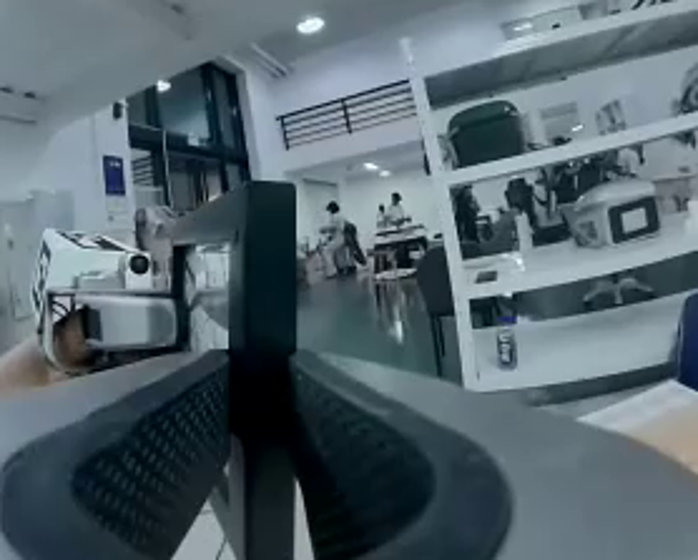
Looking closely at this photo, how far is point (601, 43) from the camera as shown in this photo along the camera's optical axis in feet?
4.523

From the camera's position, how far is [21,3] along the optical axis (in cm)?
126.7

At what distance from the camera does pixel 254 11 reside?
193.5cm

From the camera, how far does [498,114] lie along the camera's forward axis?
54.65 inches

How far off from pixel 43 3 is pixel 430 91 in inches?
90.86

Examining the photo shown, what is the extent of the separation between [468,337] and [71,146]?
3.880 metres

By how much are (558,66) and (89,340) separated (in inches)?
83.83

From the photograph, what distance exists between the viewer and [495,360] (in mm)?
1621

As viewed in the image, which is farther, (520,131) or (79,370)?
(520,131)

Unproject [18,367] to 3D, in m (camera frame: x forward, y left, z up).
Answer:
(0.279, 0.294, -0.103)

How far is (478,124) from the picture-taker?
141.8cm

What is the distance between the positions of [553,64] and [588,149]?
24.65 inches

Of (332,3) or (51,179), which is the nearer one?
(332,3)

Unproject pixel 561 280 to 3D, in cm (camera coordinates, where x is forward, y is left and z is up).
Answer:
(137.2, -76.7, -2.9)

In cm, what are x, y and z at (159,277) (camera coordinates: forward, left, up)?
(29.0, 15.3, -0.4)

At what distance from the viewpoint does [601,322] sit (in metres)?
1.787

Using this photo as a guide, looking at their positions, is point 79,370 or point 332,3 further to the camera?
point 332,3

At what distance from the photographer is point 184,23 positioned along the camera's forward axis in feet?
6.492

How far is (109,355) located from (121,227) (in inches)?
165.35

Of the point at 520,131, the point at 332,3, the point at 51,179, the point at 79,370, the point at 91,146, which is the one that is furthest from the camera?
the point at 91,146

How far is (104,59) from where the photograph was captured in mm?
2192

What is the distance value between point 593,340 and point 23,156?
14.093 feet

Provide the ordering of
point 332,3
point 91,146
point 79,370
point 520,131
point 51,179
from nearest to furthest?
point 79,370
point 520,131
point 332,3
point 51,179
point 91,146
